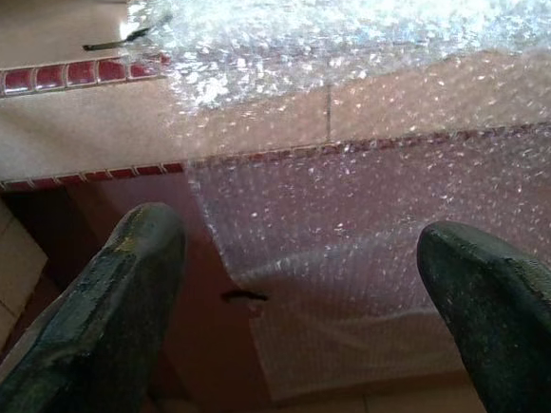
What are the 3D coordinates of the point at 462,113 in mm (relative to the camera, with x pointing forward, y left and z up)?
(249, -122, 61)

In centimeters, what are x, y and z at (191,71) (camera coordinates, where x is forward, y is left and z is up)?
(22.9, 5.0, 8.0)

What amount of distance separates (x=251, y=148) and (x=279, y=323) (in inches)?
11.51

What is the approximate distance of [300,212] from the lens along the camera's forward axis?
0.323 meters

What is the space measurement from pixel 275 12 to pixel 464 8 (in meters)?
0.113

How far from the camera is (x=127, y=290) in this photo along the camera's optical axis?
6.6 centimetres

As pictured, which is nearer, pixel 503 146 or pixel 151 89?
pixel 151 89

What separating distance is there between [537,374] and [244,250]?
1.005ft

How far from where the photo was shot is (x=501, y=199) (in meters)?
0.320

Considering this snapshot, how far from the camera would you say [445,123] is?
0.256 metres

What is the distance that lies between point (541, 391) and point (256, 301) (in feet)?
1.312

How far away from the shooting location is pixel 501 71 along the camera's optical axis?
226 millimetres

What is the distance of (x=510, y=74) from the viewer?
0.228m

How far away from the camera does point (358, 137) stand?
26.3cm

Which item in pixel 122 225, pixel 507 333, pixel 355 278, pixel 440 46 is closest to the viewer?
pixel 507 333

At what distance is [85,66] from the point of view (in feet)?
0.827

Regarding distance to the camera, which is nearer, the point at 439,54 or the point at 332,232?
the point at 439,54

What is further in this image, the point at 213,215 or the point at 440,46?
the point at 213,215

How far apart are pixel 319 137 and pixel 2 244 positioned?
27.4 centimetres

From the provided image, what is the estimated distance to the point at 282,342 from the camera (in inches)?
20.47

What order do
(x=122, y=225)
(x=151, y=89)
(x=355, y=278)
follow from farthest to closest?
(x=355, y=278) → (x=151, y=89) → (x=122, y=225)

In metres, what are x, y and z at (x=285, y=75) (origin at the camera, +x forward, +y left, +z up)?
(0.227, -0.006, 0.077)
